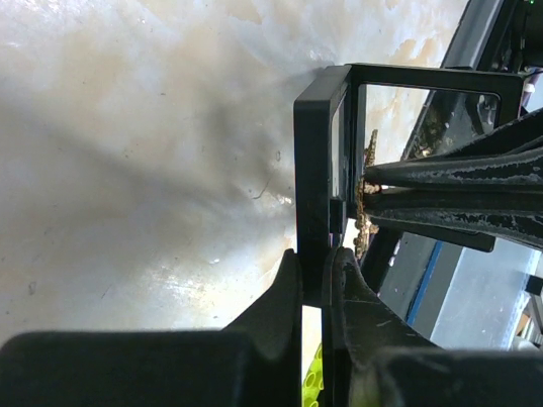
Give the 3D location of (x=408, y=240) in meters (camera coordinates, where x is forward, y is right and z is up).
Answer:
(0.279, 0.090, -0.024)

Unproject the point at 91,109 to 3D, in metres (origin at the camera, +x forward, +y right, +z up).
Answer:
(0.115, -0.045, 0.024)

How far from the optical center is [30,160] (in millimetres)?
108

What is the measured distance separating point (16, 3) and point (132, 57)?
0.028 meters

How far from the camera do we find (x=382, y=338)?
75mm

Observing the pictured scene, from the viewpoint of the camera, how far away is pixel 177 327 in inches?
6.03

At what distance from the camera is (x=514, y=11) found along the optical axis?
0.312 meters

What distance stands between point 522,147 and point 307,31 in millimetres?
90

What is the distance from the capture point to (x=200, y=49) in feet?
0.438

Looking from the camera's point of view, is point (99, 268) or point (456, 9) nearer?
point (99, 268)

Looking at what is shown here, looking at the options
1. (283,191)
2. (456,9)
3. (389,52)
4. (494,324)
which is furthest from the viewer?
(494,324)

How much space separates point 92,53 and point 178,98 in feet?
0.088

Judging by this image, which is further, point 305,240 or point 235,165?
point 235,165

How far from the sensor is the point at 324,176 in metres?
0.124

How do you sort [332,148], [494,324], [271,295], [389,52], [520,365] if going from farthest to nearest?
[494,324] > [389,52] > [332,148] > [271,295] > [520,365]

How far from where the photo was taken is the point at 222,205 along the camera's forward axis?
155 millimetres

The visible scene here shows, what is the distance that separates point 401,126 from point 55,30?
185 millimetres

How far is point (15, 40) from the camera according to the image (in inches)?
3.93

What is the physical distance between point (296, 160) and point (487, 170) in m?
0.052

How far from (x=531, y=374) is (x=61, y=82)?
111mm

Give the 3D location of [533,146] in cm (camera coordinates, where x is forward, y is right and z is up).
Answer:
(12.1, 7.8, 1.7)

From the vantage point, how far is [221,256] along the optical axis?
16.1 cm

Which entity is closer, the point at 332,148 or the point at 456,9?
the point at 332,148
